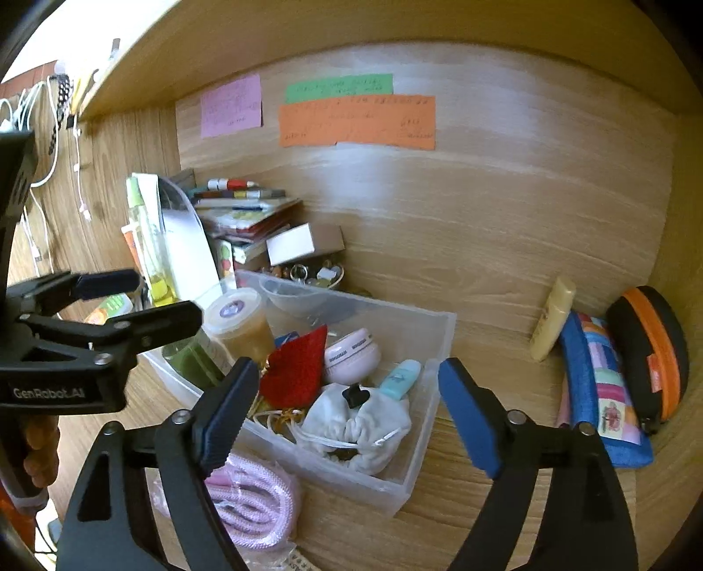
Point 203,279 sits 338 mm from the camera.
Point 309,453 is at a depth of 129 mm.
Relative to the camera, the red pouch located at 296,374 sits at a depth of 214 mm.
From where the picture was taken, the yellow bottle located at 551,325 is about 235 mm away.
The distance from the camera to the pink compact located at 351,353 exceeds that to the small black clip located at 353,395 by 42 mm.
The distance separating the red pouch located at 296,374 and the pink compact located at 351,353 is roughly 48 mm.
Measured from the camera, point 281,313 is 332 mm away.
Point 415,180 has a depth from the camera of 284 mm.
